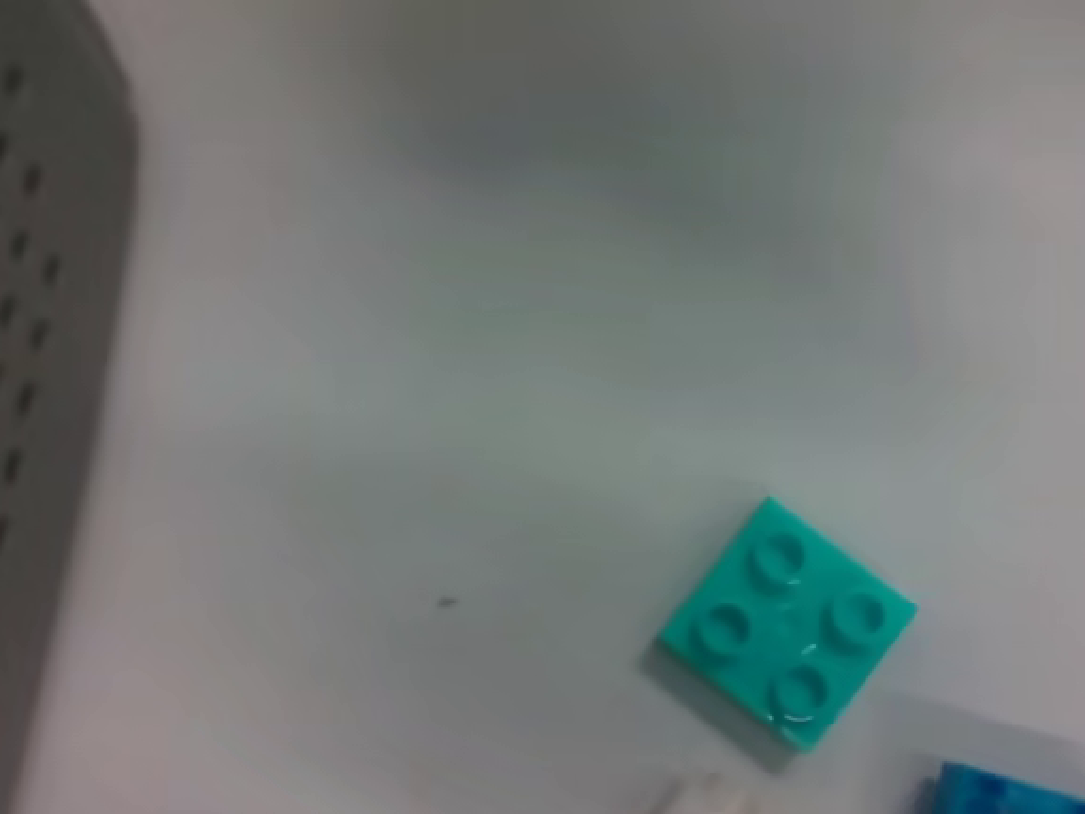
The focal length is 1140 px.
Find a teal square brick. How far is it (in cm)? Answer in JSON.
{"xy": [790, 622], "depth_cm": 19.0}
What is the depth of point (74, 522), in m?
0.20
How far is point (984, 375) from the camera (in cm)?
20.7
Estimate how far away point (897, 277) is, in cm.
21.1
